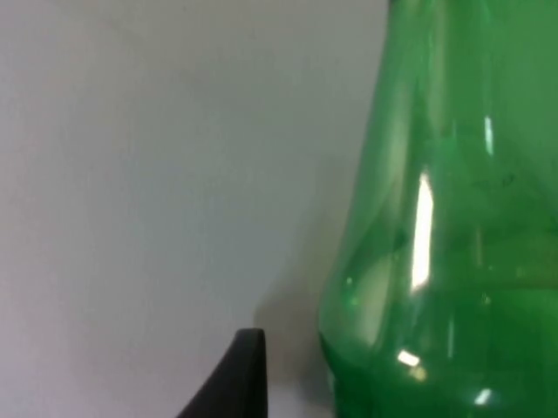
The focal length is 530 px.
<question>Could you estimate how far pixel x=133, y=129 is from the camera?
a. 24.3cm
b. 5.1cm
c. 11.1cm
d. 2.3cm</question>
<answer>c</answer>
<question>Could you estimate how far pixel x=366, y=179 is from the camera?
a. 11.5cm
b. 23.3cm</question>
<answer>a</answer>
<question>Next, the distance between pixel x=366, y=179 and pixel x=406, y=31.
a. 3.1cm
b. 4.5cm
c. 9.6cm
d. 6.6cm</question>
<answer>a</answer>
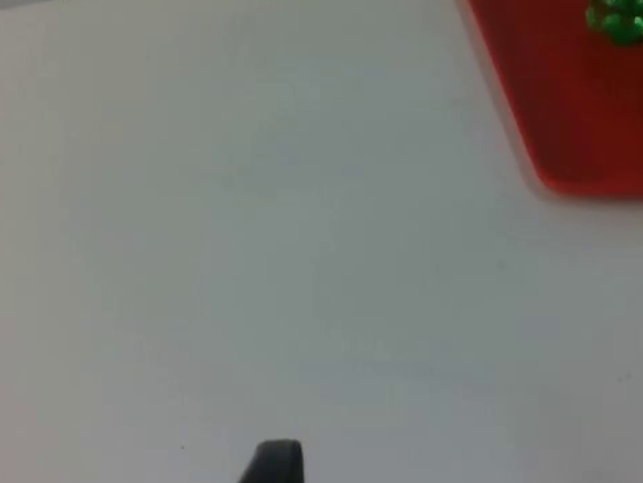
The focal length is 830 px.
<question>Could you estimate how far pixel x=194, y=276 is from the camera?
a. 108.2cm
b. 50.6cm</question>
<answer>b</answer>
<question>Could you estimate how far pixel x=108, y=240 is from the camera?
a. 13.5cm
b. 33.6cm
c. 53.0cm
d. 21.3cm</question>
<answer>c</answer>
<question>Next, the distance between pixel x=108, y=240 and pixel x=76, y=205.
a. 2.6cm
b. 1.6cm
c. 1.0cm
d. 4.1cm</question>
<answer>d</answer>
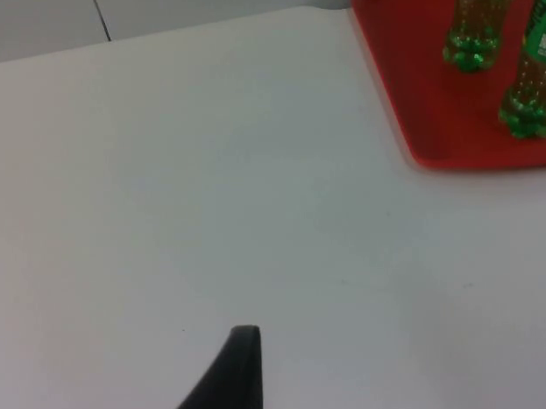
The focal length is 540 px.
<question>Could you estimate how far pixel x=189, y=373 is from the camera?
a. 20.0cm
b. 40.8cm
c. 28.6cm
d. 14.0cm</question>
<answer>b</answer>
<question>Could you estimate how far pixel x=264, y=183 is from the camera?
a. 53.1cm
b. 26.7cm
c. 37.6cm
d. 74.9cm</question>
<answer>a</answer>
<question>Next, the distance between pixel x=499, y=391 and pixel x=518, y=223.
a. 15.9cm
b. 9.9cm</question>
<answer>a</answer>
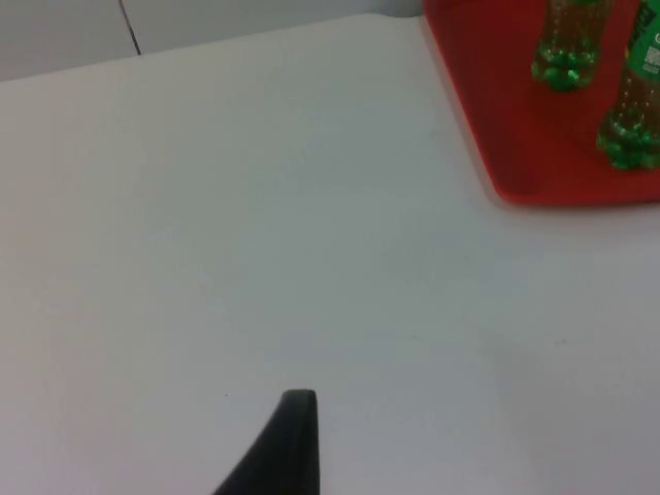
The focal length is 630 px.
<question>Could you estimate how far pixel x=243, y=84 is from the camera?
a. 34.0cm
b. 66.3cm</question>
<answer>b</answer>
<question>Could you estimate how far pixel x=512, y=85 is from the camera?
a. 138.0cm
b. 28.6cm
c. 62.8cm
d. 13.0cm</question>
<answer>c</answer>
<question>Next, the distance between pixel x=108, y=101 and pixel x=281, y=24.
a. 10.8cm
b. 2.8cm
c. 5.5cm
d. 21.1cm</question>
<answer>d</answer>
